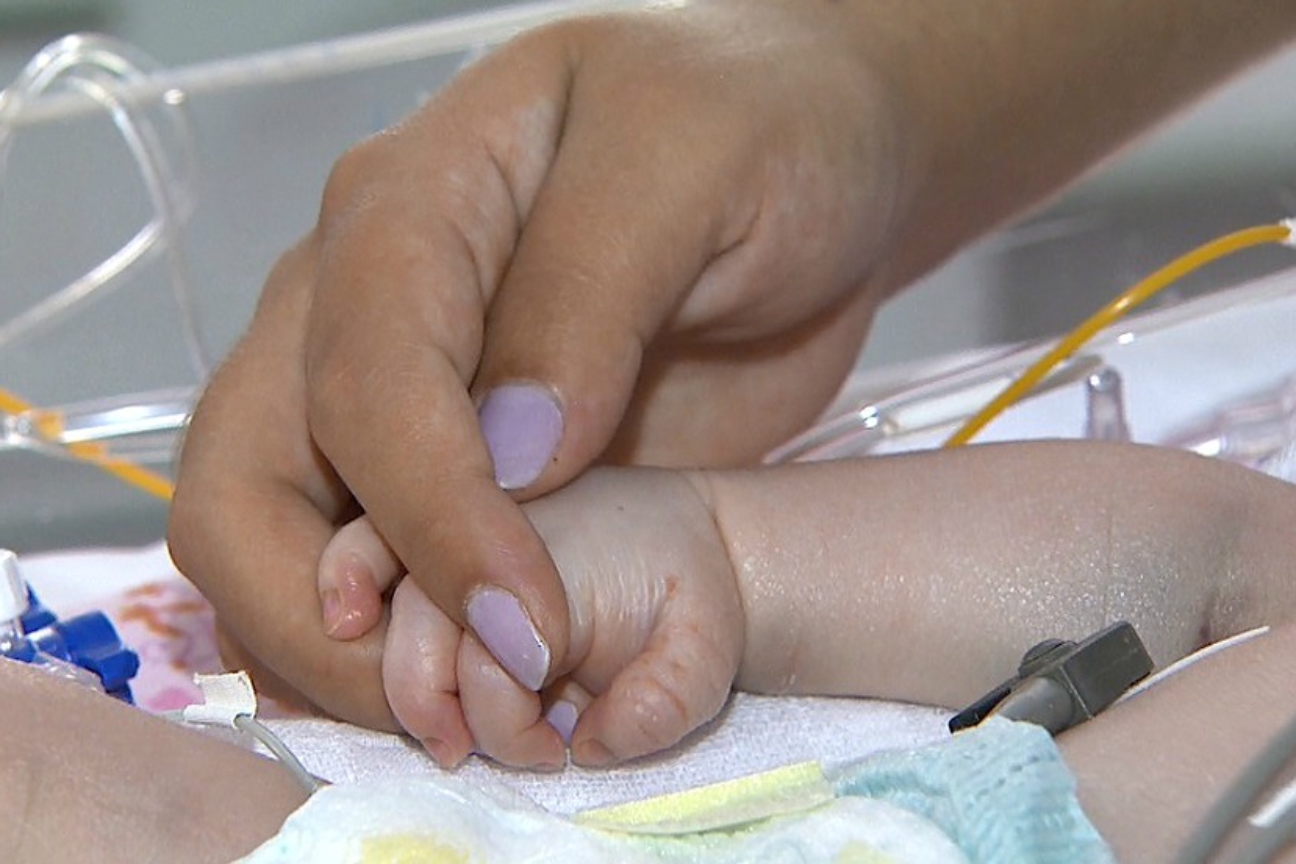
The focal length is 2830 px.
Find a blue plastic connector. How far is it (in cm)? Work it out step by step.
Pixel: (91, 649)
Opposite edges: (46, 627), (136, 674)
Size in the image = sqrt((136 - 46)^2 + (674 - 627)^2) = 102 px
Real size: about 1.4 cm
Distance from the camera = focal length * real size / size in the image = 2830 * 1.4 / 102 = 38.8 cm
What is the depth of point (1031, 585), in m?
0.37
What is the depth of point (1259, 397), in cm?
46.2
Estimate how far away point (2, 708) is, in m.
0.30
